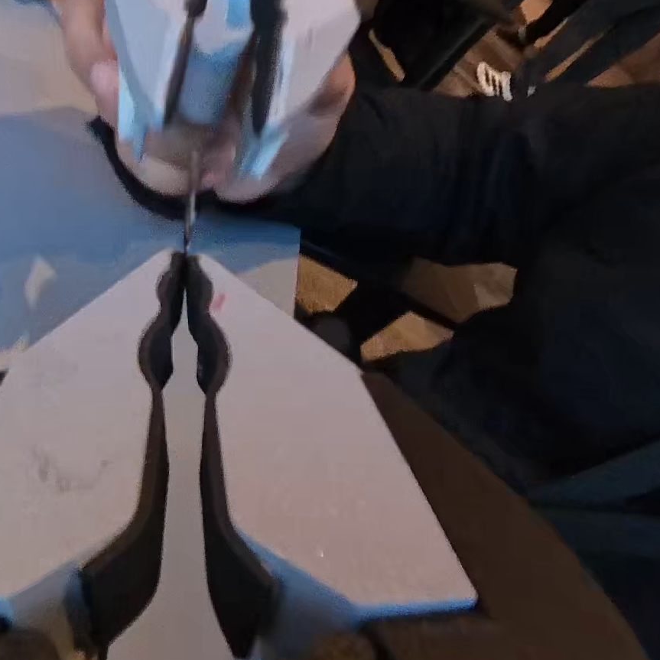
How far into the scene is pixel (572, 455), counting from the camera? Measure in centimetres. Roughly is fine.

32 centimeters

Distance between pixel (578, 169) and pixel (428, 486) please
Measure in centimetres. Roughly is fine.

36 centimeters

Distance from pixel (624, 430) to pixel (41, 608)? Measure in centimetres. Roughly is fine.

29 centimeters

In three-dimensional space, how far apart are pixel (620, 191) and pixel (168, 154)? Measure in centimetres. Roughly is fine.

25 centimeters

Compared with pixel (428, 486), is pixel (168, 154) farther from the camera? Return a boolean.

true

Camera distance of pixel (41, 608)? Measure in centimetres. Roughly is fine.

6 centimeters

